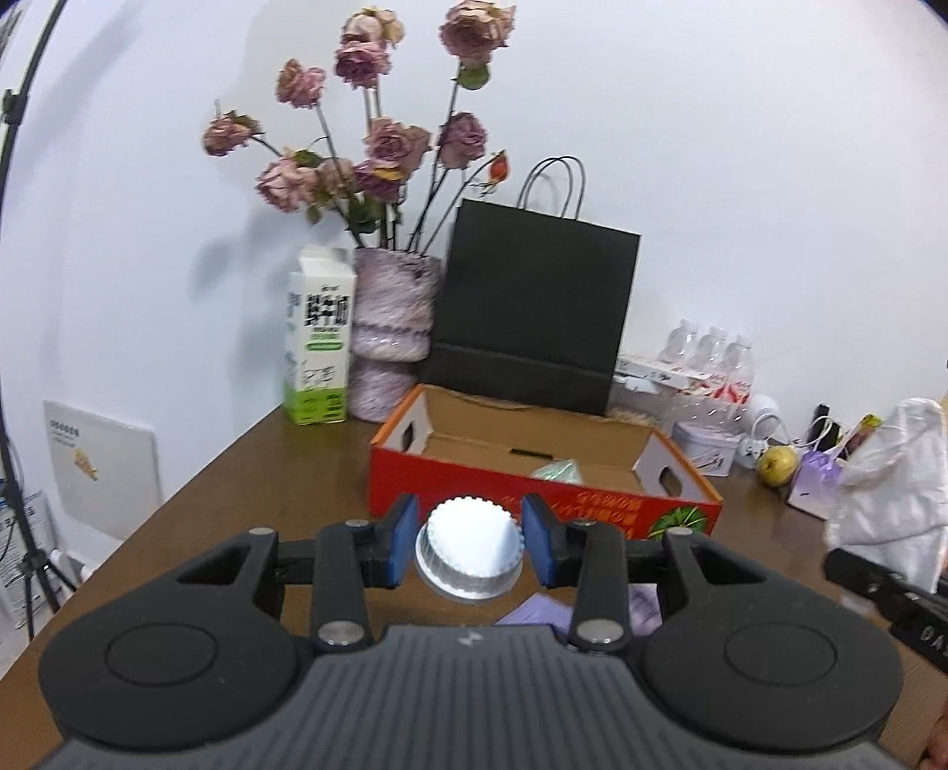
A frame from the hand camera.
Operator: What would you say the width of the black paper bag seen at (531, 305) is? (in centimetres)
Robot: approximately 24.9 cm
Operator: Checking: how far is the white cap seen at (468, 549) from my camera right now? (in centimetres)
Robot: approximately 13.7 cm
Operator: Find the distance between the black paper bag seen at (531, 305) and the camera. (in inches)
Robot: approximately 22.6 in
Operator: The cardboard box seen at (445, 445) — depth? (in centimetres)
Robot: approximately 57.3 cm
